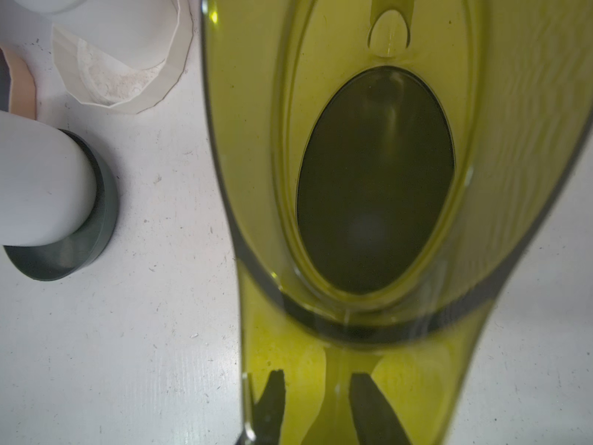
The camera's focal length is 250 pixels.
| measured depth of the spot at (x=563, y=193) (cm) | 16 |
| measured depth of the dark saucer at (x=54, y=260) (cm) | 24 |
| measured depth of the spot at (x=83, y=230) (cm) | 24 |
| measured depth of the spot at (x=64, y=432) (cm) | 23 |
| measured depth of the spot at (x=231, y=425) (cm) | 19 |
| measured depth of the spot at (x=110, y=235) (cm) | 23 |
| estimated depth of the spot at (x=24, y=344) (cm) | 25 |
